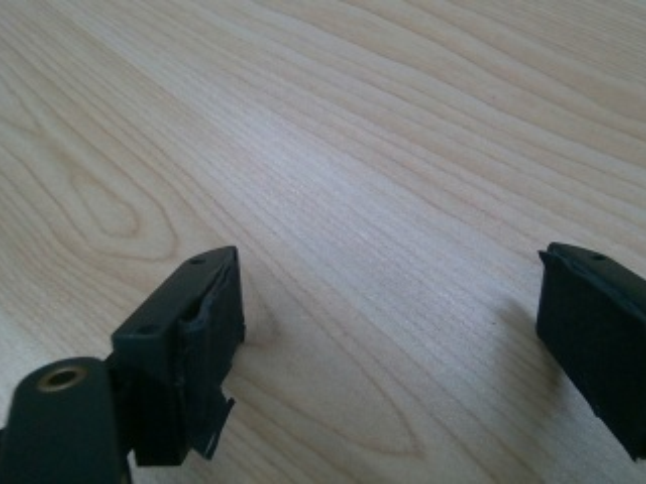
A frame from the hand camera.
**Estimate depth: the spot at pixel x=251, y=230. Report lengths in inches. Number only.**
4.8

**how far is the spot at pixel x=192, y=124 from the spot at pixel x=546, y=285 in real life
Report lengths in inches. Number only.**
4.4

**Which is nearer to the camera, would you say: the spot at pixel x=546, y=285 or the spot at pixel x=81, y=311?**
spot at pixel x=546, y=285

